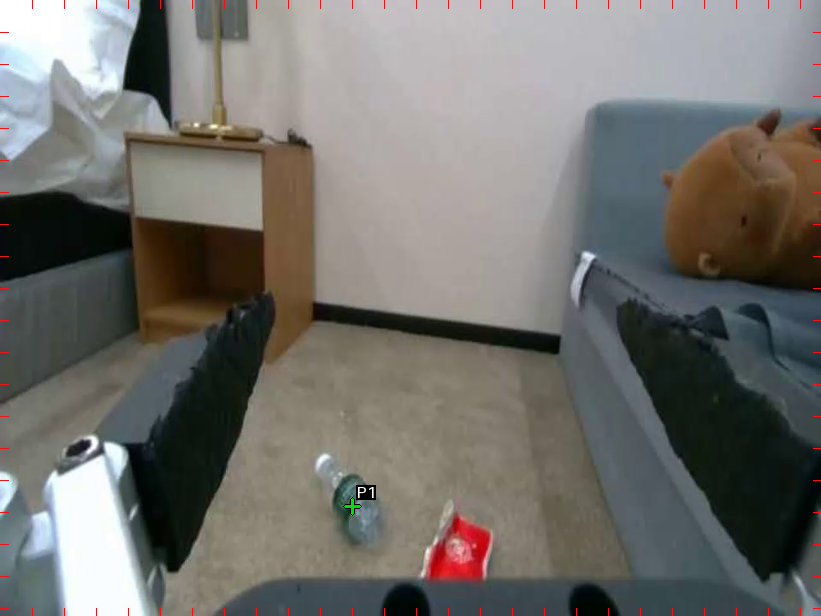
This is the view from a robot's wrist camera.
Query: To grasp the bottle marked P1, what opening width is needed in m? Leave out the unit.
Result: 0.065
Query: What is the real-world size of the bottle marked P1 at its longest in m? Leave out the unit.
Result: 0.153
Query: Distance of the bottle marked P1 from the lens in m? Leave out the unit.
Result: 0.643
